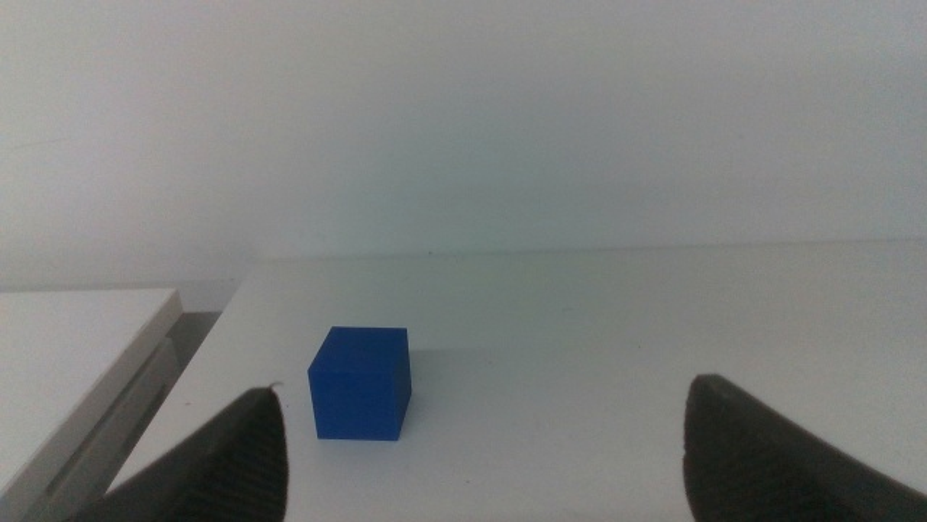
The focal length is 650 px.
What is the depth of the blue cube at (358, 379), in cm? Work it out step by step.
Physical size ≈ 6.8 cm
Opposite edges: (357, 438), (360, 328)
Size in the image = √((360 − 357)² + (438 − 328)²) = 110 px
Distance = focal length × physical size ÷ size in the image = 650 × 6.8 ÷ 110 = 40.2 cm
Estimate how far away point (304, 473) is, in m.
0.387
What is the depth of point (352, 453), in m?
0.400
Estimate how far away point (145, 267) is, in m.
0.652
